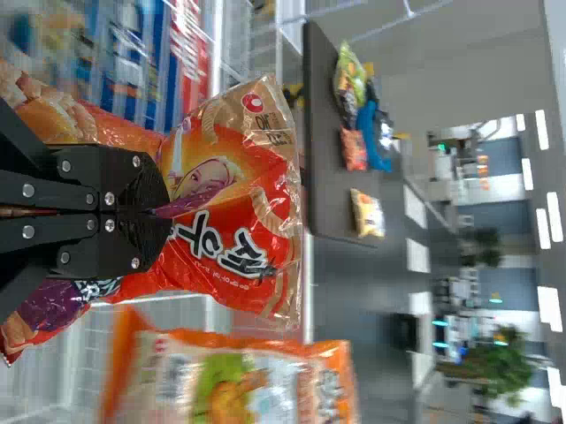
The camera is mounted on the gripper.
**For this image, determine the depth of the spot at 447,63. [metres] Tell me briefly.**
The depth is 1.5 m.

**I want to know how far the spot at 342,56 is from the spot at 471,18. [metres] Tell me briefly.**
I'd say 0.6 m.

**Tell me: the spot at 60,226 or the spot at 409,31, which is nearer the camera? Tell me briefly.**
Should be the spot at 60,226.

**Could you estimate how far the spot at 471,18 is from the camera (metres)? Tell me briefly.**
The camera is 1.4 m from the spot at 471,18.

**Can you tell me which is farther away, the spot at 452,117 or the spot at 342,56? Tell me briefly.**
The spot at 452,117 is farther.

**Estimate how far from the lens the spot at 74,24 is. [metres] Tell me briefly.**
That's 0.4 m.

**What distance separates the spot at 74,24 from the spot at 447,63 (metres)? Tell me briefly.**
1.5 m

